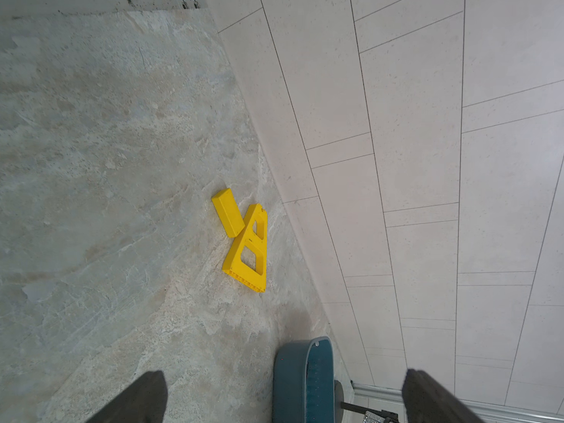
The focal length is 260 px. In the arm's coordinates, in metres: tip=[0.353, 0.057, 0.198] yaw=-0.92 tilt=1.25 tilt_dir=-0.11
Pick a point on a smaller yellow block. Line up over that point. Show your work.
Smaller yellow block: pixel (226, 206)
Spot straight below the gripper: (37, 350)
Offset right in the image ~ 0.161 m
Offset up in the image ~ 0.153 m
Image right, in the arm's axes = (cos(yaw), sin(yaw)) = (cos(-0.92), sin(-0.92)) = (0.606, -0.796)
Image up, in the arm's axes = (-sin(yaw), cos(yaw)) = (0.796, 0.606)
Move = offset right * image right + offset up * image up = 0.161 * (0.606, -0.796) + 0.153 * (0.796, 0.606) = (0.219, -0.035) m
Target = tip + move = (0.353, 0.057) + (0.219, -0.035) = (0.572, 0.022) m
Distance to move = sqrt(0.219**2 + (-0.035)**2) = 0.222 m
Lined up before moving (within 0.02 m)? 0.222 >= 0.02, so no
